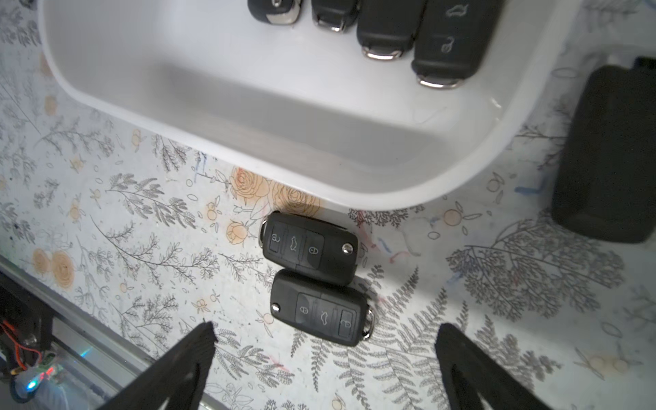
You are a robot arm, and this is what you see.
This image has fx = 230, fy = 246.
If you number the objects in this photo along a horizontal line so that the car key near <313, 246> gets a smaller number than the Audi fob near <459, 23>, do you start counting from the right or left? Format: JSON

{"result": "left"}

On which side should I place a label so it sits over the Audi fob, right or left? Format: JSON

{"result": "right"}

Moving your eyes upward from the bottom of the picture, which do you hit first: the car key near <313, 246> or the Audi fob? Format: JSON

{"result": "the car key"}

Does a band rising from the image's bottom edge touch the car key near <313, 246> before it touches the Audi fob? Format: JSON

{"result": "yes"}

